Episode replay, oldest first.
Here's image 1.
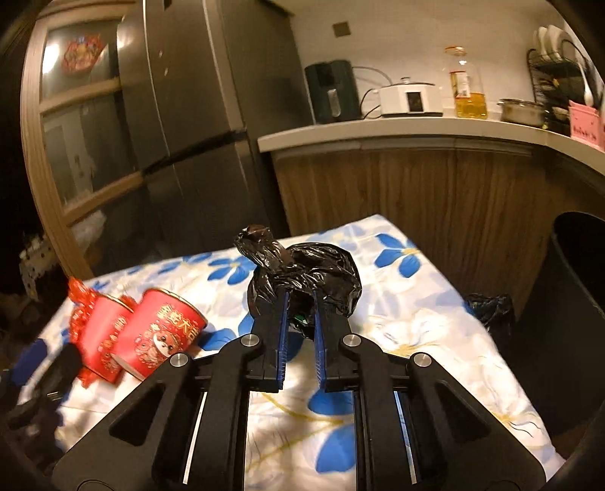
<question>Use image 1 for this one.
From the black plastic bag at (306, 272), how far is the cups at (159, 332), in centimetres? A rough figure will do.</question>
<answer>about 14 cm</answer>
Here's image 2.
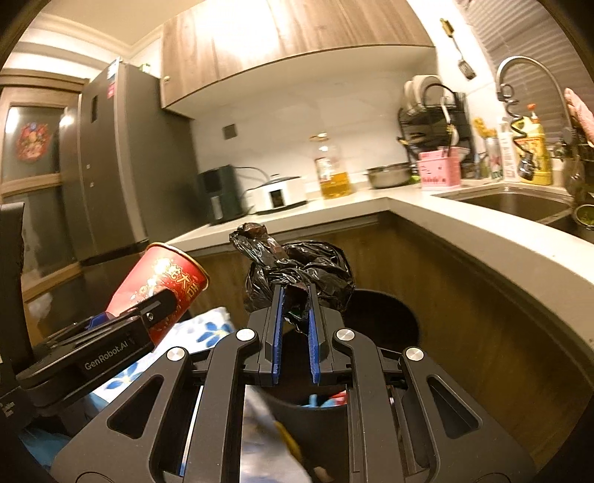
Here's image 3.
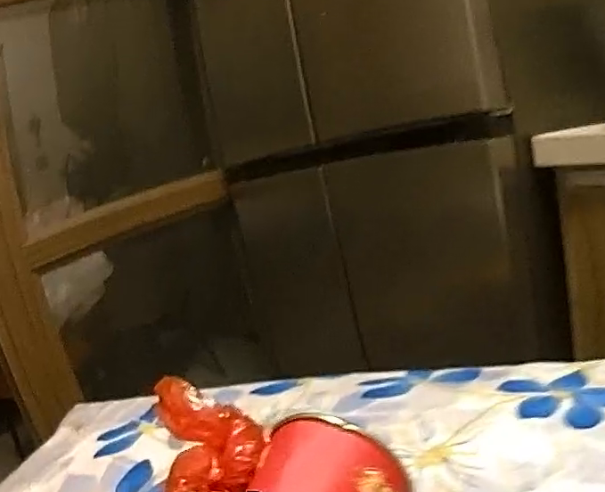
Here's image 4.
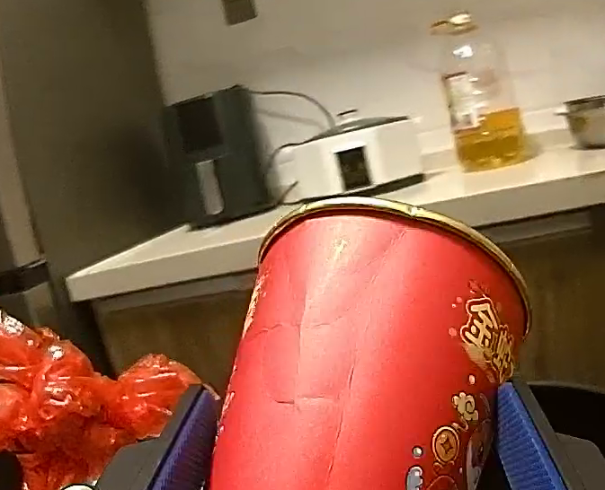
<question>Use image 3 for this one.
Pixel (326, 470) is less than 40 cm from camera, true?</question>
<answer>yes</answer>
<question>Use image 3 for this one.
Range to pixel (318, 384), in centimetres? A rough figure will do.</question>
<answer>about 46 cm</answer>
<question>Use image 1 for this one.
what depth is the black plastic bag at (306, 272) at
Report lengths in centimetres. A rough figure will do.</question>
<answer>about 14 cm</answer>
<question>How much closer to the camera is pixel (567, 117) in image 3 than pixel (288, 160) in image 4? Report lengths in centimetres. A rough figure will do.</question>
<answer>31 cm</answer>
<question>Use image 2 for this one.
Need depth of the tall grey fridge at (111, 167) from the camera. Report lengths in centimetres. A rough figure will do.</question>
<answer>about 70 cm</answer>
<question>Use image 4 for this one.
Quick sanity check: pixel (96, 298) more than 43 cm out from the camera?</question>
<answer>yes</answer>
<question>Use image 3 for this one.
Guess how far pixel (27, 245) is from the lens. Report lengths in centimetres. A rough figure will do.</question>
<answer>about 103 cm</answer>
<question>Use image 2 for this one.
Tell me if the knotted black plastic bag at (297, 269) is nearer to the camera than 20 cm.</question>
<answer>yes</answer>
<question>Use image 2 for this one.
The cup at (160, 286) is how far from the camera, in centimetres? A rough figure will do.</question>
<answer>about 15 cm</answer>
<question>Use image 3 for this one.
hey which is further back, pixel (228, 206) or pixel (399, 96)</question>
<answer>pixel (228, 206)</answer>
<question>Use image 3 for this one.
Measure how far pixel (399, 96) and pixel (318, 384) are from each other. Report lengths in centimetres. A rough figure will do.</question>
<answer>about 53 cm</answer>
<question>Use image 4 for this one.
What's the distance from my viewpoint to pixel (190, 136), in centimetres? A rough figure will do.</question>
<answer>about 122 cm</answer>
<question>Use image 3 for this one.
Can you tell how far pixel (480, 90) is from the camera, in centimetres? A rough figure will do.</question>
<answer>about 72 cm</answer>
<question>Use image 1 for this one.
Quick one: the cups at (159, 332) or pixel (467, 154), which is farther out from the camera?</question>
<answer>pixel (467, 154)</answer>
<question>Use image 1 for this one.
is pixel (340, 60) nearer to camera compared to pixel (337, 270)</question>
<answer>no</answer>
